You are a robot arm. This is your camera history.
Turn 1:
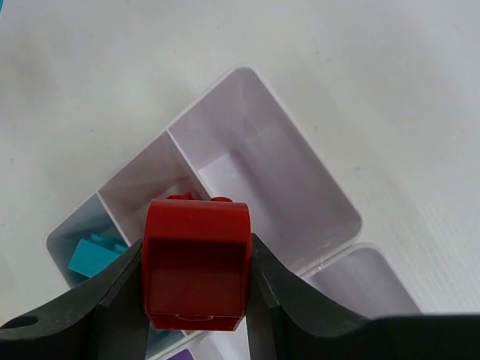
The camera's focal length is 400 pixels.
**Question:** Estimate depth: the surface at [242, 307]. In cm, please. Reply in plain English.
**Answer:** I'd estimate 12.0 cm.

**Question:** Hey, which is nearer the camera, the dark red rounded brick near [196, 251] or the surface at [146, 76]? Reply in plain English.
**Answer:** Should be the dark red rounded brick near [196, 251].

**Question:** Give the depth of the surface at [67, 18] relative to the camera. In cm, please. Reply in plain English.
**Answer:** Roughly 33.0 cm from the viewpoint.

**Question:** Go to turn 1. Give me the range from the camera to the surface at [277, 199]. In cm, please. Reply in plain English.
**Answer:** I'd estimate 30.0 cm.

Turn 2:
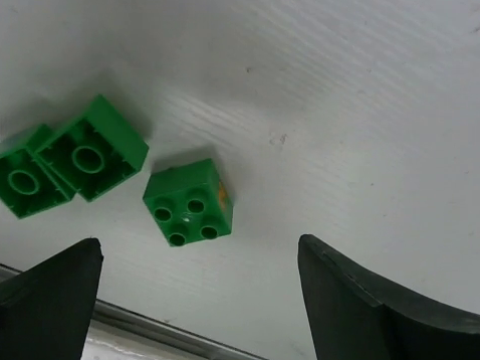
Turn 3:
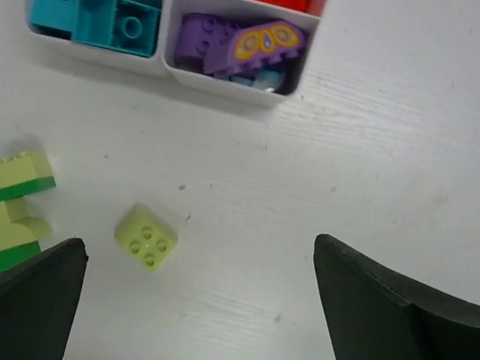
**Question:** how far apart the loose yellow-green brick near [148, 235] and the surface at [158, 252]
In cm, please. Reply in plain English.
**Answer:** It comes to 1.6 cm.

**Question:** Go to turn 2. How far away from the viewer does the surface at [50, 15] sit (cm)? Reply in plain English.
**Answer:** Roughly 14.5 cm from the viewpoint.

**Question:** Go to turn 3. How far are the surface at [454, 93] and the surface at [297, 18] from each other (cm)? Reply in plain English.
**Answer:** Around 17.3 cm, point to point.

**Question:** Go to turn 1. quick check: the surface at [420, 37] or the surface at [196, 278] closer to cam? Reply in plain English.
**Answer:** The surface at [196, 278] is closer to the camera.

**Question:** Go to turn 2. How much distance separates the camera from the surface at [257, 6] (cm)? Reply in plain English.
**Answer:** Looks like 14.3 cm.

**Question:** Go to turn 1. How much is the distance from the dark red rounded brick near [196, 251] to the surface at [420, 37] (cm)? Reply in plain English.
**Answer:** approx 30.7 cm

